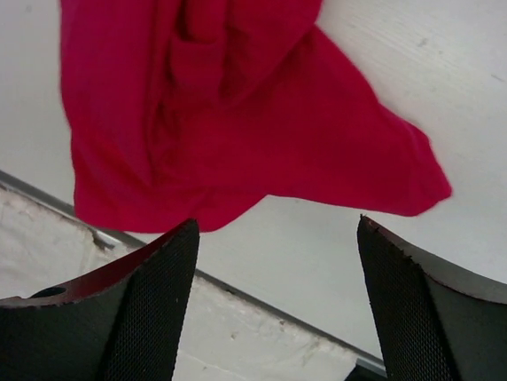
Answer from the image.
<question>In the approach direction, what's the distance between the fingertips and the red fabric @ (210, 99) (inches)? Use a full sentence.</question>
<answer>Along the tool axis, the red fabric sits beyond the tool tip by 4.7 in.</answer>
<question>Quick one: lateral offset from the jaws to the red fabric (inches)? Use a full sentence.</question>
<answer>For the fingers to line up with the red fabric, the hand should shift 2.0 in to the left.</answer>
